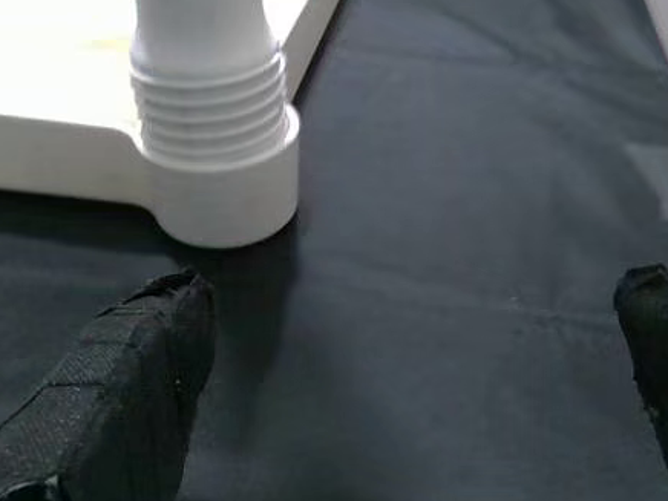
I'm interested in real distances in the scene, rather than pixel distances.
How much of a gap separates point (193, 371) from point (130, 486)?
24 millimetres

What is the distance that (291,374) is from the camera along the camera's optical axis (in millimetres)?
188

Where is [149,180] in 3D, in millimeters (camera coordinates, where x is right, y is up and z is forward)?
(-63, 24, 212)

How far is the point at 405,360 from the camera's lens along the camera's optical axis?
0.193m

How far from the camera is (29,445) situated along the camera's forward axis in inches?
2.51

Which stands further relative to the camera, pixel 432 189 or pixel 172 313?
pixel 432 189

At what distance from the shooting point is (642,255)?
0.756 feet

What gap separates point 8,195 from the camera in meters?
0.243

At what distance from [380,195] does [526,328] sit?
3.26 inches

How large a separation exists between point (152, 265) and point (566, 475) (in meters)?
0.146

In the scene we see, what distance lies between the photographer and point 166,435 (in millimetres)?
82

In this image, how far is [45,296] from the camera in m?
0.206

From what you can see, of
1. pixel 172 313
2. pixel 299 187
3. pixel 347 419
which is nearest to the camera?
pixel 172 313

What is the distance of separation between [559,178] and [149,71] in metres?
0.175

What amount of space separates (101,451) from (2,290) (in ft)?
0.540

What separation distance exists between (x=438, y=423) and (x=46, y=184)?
162 millimetres

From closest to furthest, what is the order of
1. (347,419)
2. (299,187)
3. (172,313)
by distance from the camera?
(172,313) → (347,419) → (299,187)

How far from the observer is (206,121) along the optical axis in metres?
0.193

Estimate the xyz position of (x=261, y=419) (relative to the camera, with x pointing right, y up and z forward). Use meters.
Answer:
(-0.020, -0.048, 0.177)

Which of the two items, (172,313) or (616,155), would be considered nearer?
(172,313)

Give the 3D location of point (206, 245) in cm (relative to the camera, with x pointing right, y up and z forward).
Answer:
(-4.5, 0.2, 22.2)

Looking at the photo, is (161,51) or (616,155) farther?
(616,155)

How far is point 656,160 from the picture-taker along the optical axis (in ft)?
0.904
